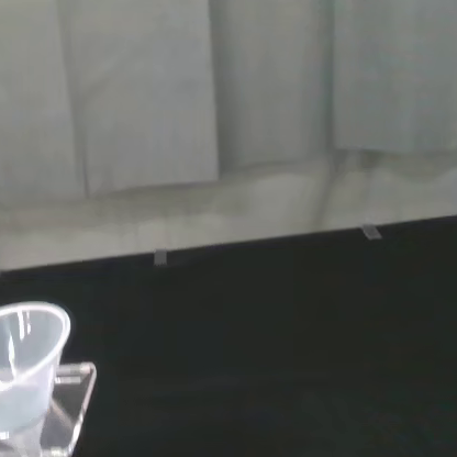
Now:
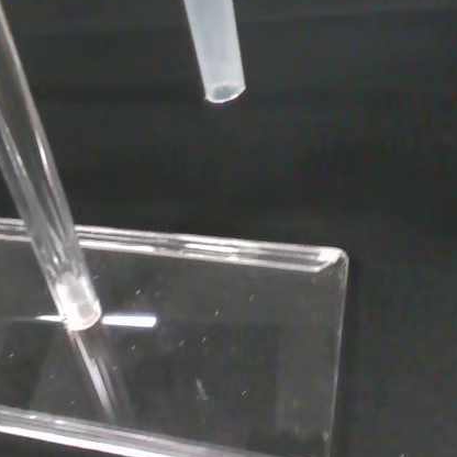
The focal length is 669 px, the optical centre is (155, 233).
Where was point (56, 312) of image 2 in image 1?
out of view
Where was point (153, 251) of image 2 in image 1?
out of view
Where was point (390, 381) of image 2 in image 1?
out of view
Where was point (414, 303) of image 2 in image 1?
out of view
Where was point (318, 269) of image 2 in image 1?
out of view
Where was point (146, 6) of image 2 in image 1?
hidden
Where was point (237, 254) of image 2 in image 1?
out of view
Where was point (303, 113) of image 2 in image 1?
out of view
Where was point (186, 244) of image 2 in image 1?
out of view
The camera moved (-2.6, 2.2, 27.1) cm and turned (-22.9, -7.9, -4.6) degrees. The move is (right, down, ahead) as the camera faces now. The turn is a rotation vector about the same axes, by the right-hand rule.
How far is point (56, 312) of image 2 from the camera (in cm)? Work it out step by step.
Same point in image 1: out of view, so can't triangulate
Depth by eye ≈ 27.4 cm
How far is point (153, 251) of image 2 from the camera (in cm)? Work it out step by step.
Same point in image 1: out of view, so can't triangulate
Depth by eye ≈ 29.1 cm
